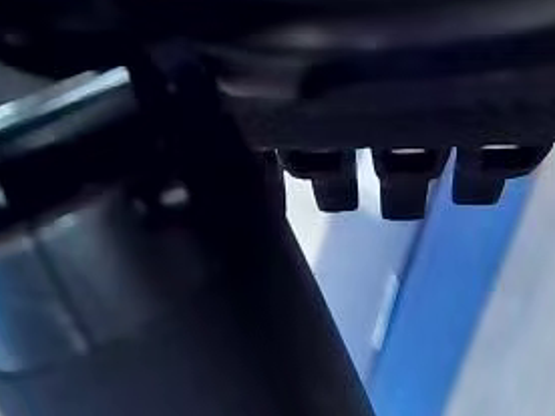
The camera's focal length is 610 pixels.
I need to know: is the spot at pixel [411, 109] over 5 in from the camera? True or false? false
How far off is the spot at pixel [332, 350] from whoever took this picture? 2.6 in
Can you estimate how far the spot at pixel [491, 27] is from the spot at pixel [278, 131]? 1.1 in
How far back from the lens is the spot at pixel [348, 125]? 2.8 in
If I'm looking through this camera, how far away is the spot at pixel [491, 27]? 2.0 in
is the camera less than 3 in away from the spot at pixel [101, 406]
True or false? true
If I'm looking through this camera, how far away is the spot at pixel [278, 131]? 2.9 in
